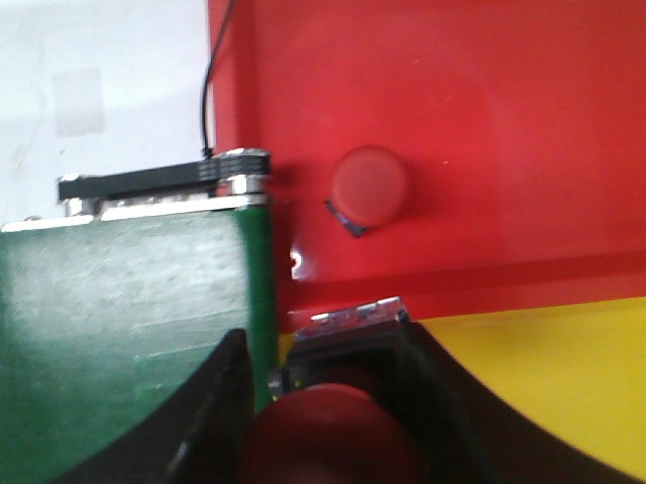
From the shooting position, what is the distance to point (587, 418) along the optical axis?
29.9 cm

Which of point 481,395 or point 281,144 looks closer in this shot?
point 481,395

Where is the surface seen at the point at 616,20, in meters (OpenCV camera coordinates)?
(0.185, -0.131, 0.311)

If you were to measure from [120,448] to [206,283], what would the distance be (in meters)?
0.169

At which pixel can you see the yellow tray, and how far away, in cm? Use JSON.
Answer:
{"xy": [545, 374], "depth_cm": 30.1}

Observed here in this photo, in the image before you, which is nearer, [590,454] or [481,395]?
[481,395]

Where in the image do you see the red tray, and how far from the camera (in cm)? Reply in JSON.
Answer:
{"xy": [454, 91], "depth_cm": 31.0}

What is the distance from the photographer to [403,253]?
30.3cm

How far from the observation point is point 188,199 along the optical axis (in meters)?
0.243

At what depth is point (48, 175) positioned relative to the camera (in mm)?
312

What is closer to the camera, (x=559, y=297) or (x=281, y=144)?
(x=559, y=297)

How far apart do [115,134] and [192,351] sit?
155mm

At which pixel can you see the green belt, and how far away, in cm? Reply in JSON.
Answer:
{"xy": [132, 334], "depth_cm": 23.7}

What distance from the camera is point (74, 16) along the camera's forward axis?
31.7 cm

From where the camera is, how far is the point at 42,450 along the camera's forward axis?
23.6cm

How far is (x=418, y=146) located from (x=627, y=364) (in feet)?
0.594

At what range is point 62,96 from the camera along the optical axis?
0.315 meters

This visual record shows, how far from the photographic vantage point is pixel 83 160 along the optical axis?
1.025ft

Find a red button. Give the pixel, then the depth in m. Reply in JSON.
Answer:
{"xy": [328, 439], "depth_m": 0.087}

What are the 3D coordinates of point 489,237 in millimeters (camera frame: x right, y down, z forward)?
(103, 4, 304)

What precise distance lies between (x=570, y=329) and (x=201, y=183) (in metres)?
0.232
